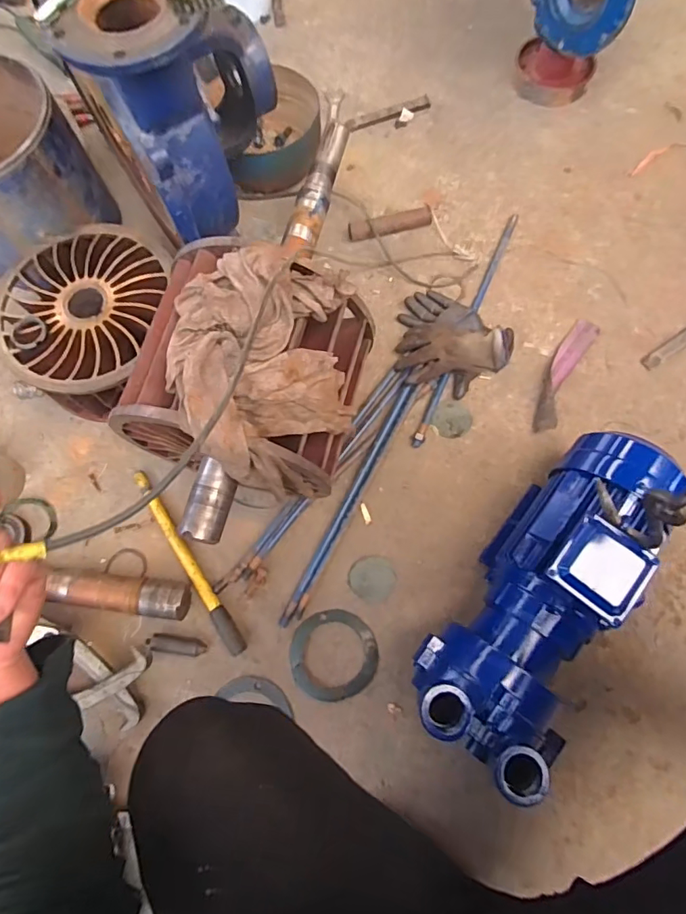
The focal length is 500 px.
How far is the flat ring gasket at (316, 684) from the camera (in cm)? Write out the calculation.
Edges: (333, 609), (333, 703)
Actual span ~ 15.9 cm
Span in pixels = 703 - 609 = 94 px
Distance = focal length * actual span / span in pixels = 500 * 15.9 / 94 = 84.6 cm
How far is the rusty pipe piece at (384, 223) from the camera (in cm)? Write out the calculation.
Edges: (347, 235), (432, 215)
Actual span ~ 18.8 cm
Span in pixels = sqrt((432 - 347)**2 + (235 - 215)**2) = 87 px
Distance = focal length * actual span / span in pixels = 500 * 18.8 / 87 = 108.0 cm
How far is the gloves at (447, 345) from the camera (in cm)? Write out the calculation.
Edges: (397, 315), (506, 366)
Actual span ~ 23.2 cm
Span in pixels = sqrt((506 - 397)**2 + (366 - 315)**2) = 120 px
Distance = focal length * actual span / span in pixels = 500 * 23.2 / 120 = 96.7 cm
